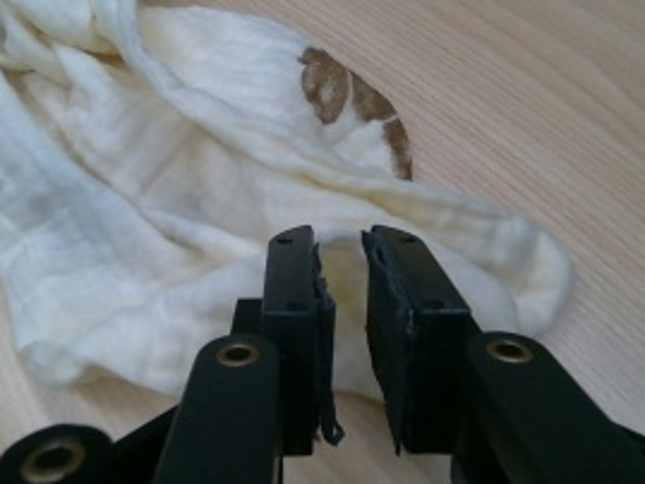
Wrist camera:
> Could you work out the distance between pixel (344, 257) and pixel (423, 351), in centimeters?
~5.0cm
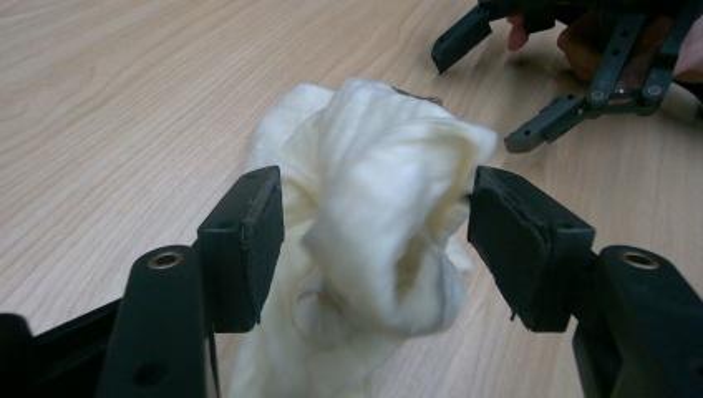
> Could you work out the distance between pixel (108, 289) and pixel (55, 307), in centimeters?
~1.8cm
